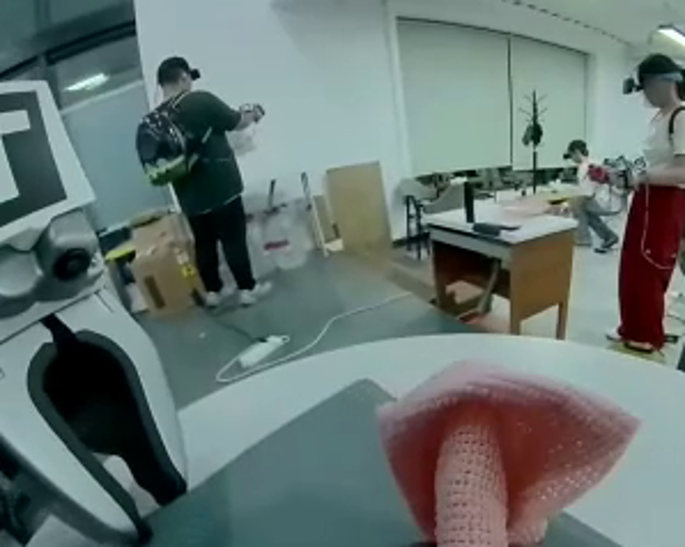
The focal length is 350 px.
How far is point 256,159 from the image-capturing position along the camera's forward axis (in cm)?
359.8

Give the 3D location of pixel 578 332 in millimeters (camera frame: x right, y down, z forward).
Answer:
(1464, 313, 1839)

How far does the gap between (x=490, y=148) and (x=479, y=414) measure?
16.562ft

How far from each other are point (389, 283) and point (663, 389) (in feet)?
7.766

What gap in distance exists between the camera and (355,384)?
205 mm

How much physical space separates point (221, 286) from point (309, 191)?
1.287m

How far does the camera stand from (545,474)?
7.5 centimetres

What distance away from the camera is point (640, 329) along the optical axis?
1.378 metres

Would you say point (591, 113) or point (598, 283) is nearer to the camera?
point (598, 283)

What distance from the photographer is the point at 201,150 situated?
2435 mm

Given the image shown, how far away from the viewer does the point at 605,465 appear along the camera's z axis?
6.8cm

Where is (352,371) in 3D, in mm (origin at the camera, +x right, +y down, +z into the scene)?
(5, 69, 248)

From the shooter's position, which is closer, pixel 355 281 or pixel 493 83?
pixel 355 281

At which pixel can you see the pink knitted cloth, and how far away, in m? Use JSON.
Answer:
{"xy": [506, 442], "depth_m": 0.082}

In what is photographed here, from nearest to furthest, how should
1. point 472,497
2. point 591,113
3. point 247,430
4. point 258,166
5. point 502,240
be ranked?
point 472,497 → point 247,430 → point 502,240 → point 258,166 → point 591,113

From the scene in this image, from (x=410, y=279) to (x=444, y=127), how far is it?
2291mm

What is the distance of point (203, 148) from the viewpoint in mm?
2435

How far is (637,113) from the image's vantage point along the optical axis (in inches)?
161.21
